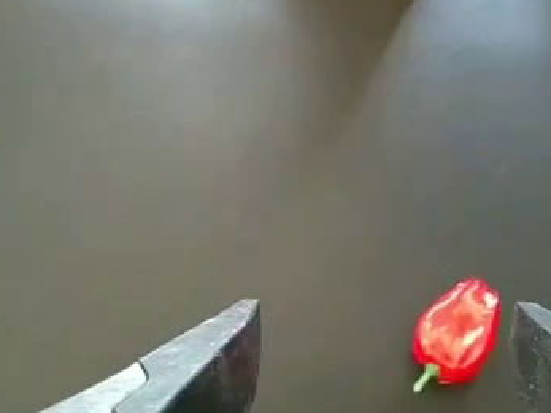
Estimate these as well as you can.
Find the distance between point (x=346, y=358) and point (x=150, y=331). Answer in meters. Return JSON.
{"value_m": 0.074}
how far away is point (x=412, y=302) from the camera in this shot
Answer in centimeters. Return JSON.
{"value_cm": 19.4}
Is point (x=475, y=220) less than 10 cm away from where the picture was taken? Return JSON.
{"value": false}
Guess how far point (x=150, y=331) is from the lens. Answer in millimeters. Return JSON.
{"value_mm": 195}
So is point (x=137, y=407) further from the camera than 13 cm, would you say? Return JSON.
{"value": false}
